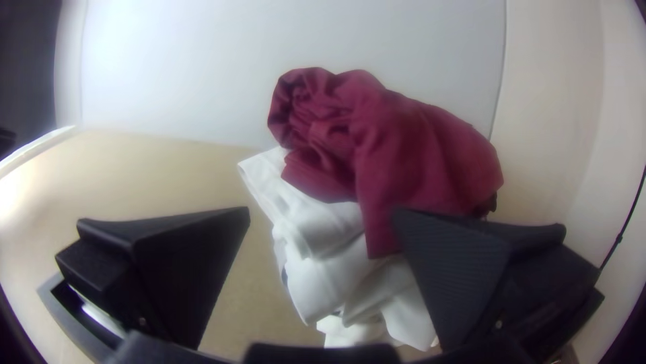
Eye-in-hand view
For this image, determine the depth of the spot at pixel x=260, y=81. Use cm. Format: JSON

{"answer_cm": 61.7}

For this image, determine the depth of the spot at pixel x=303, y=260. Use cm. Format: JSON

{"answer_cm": 12.7}

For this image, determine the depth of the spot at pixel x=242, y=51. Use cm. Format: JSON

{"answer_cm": 58.8}

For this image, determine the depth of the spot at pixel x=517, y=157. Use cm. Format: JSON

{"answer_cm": 55.5}

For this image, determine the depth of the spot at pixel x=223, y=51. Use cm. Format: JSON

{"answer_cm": 58.7}

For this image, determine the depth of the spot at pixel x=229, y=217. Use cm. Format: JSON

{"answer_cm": 8.7}

